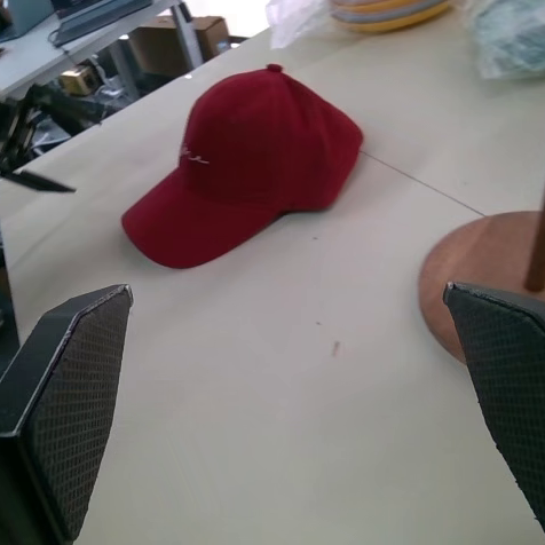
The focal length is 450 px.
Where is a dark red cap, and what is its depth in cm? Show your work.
Pixel: (269, 150)
Edge pixels: (191, 267), (306, 87)
Size in pixels = sqrt((306 - 191)^2 + (267 - 87)^2) = 214 px
Physical size: about 19.6 cm
Depth = focal length * physical size / size in pixels = 450 * 19.6 / 214 = 41.2 cm
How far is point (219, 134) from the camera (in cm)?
41.4
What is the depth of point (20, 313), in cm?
45.6
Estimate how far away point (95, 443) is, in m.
0.076
